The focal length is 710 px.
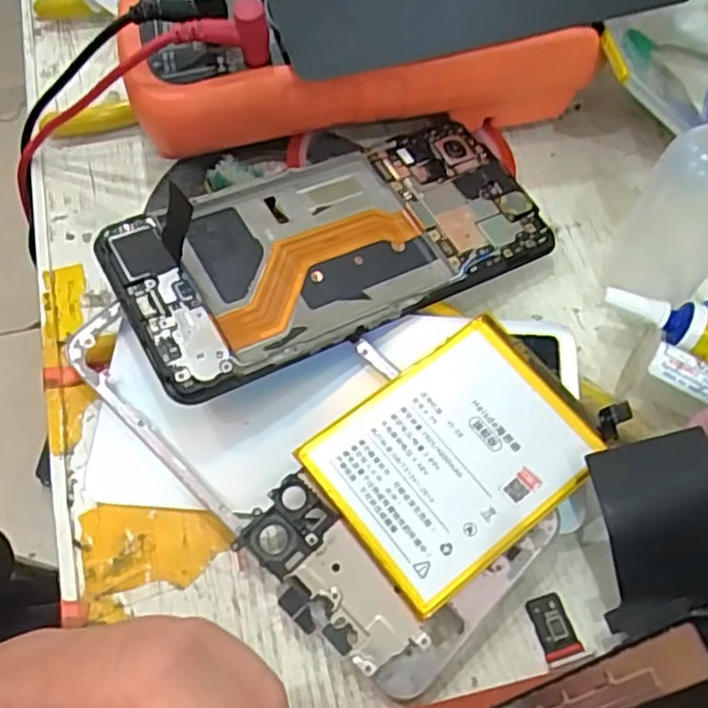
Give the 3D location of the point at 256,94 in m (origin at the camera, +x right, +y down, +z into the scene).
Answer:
(-0.036, -0.095, 0.260)

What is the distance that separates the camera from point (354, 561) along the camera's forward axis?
20.4 centimetres

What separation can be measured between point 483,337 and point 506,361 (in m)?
0.011

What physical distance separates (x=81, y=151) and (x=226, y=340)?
0.133m

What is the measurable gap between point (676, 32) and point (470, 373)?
205 mm

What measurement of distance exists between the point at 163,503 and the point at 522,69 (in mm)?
204

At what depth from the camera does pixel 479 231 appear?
0.855 feet

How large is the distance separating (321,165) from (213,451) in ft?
0.371

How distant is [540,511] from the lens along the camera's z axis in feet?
0.678

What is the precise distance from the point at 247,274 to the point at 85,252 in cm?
7.6

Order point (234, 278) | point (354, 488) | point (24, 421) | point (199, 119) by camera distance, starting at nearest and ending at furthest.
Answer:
point (354, 488) → point (234, 278) → point (199, 119) → point (24, 421)

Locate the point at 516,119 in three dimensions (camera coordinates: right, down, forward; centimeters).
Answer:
(6.8, -9.9, 29.7)

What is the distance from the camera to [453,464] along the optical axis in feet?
0.693

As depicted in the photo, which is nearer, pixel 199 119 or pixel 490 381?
pixel 490 381

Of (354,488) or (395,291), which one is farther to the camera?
(395,291)

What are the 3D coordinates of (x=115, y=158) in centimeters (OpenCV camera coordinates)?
(-9.8, -8.1, 29.3)

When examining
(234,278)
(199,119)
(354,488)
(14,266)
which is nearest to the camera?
(354,488)

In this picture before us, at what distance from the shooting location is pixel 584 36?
0.862ft

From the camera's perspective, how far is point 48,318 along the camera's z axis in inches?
10.02

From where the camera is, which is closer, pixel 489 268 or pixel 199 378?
pixel 199 378

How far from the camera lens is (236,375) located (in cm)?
21.5

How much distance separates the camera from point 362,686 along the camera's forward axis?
0.197 m

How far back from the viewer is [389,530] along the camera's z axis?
20.3cm
